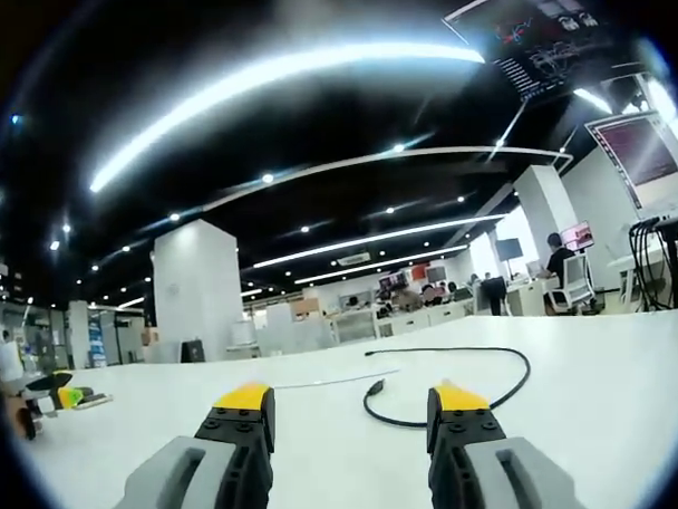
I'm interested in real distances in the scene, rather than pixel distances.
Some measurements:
straight-line distance the spot at column 336, row 234 to the spot at column 366, row 169 - 228 centimeters
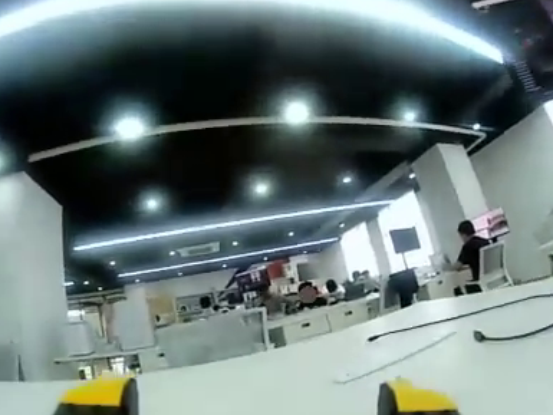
straight-line distance the spot at column 190, row 50 to the spot at column 507, row 276 - 393 centimeters
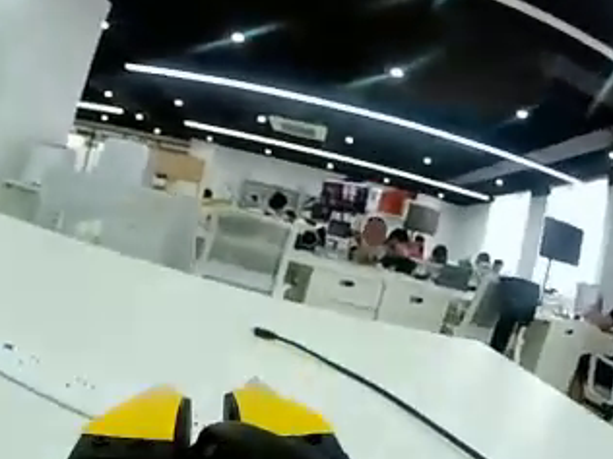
straight-line distance the spot at column 400, row 171 to the spot at column 171, row 90 - 328 centimeters
